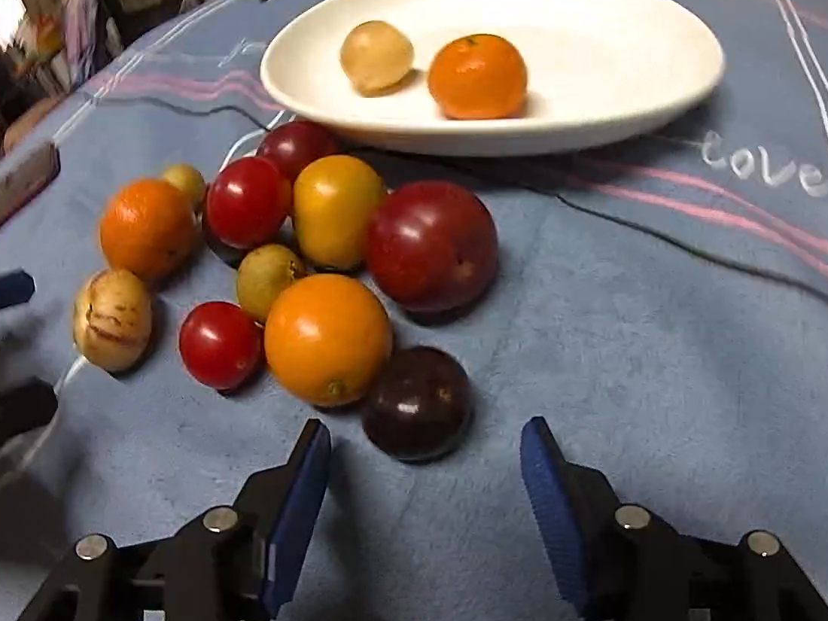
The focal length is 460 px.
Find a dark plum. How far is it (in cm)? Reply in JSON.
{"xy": [418, 403], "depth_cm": 11.2}
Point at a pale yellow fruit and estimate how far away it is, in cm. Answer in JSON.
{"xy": [376, 56], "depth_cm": 20.3}
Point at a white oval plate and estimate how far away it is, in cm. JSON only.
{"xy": [623, 17], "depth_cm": 24.0}
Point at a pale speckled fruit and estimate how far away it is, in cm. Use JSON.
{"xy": [113, 320], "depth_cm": 14.2}
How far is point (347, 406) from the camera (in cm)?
13.7
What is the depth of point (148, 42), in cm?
39.5
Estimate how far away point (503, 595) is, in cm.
9.9
